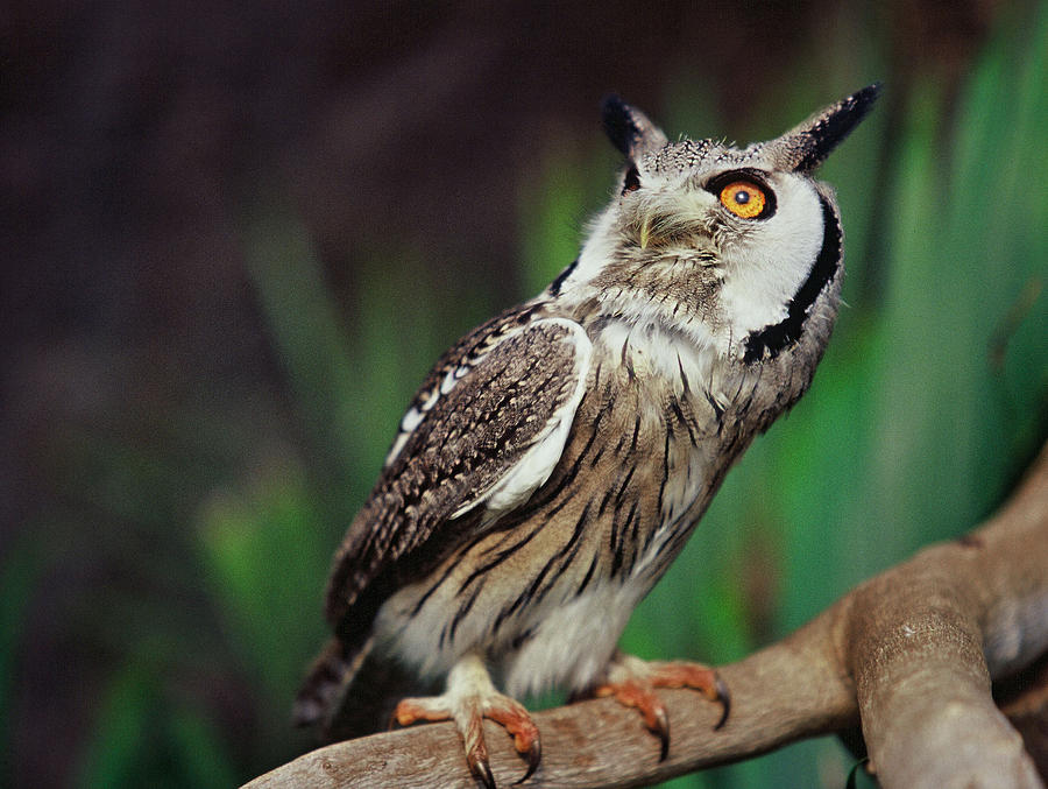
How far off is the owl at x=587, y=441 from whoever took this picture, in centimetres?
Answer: About 38.7cm
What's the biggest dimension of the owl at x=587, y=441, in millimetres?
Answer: About 220mm
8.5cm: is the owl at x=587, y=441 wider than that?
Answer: Yes
